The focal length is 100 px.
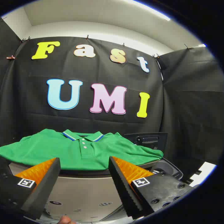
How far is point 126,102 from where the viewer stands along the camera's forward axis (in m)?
1.06

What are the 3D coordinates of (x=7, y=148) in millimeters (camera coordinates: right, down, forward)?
(-228, 96, 124)

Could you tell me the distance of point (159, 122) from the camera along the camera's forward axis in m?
1.23

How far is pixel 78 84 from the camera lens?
0.87 meters

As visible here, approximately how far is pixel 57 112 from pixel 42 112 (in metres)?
0.14

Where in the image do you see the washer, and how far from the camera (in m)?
(83, 189), 0.161 m

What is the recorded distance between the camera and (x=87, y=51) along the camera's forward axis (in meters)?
0.90

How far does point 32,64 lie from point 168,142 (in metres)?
1.79

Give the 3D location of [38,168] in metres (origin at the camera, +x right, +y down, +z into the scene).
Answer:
(-0.081, 0.080, 0.080)

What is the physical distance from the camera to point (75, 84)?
85.4cm

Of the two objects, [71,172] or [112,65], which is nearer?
[71,172]

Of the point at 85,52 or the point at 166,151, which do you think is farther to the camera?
the point at 166,151

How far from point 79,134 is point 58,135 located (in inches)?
3.81

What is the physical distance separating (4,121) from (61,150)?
87.7 centimetres

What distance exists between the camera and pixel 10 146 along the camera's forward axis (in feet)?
0.44

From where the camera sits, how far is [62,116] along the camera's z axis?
31.86 inches

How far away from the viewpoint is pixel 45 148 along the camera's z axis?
19.7cm

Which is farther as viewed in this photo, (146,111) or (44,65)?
(146,111)
